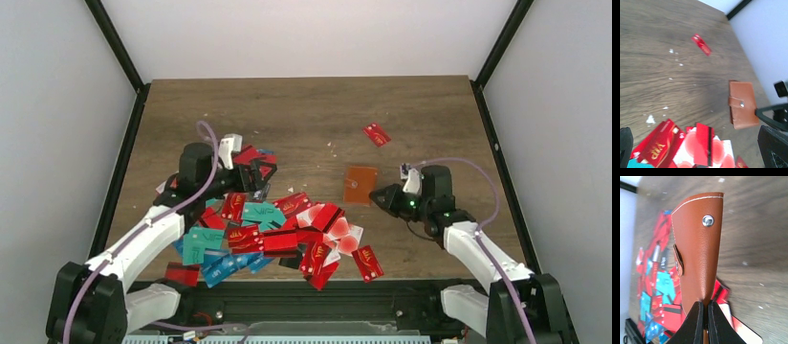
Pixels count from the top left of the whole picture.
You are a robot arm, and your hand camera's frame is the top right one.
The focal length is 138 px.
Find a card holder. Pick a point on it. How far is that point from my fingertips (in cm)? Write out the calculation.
Where the fingertips would meet: pixel (695, 135), depth ≈ 9.5 cm
Card holder: pixel (742, 108), depth ≈ 30.8 cm
Ahead = object depth − fingertip depth = 30.8 − 9.5 = 21.3 cm
Right of the fingertips ≈ 10.8 cm
Down from the fingertips ≈ 1.8 cm
Straight-line distance = √(ahead² + right² + down²) = √(21.3² + 10.8² + 1.8²) = 23.9 cm
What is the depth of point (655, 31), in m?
0.362
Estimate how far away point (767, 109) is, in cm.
31.9
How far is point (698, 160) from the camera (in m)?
0.283
